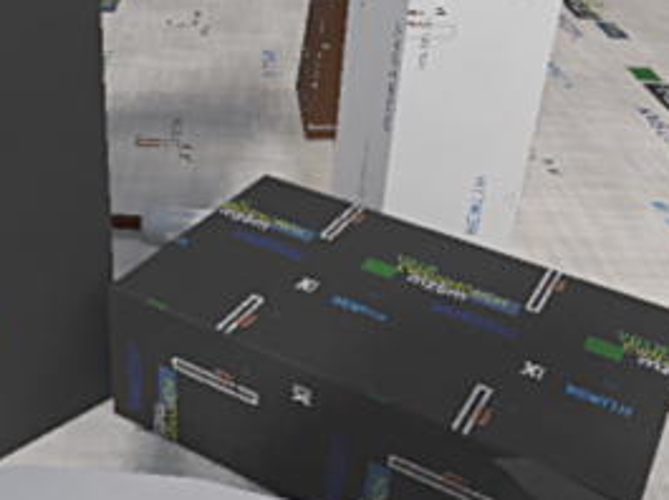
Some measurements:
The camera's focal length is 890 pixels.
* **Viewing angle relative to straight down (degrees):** 58 degrees
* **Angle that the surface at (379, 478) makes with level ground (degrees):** 90 degrees
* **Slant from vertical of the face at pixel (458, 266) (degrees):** 90 degrees
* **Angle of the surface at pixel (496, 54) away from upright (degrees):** 0 degrees
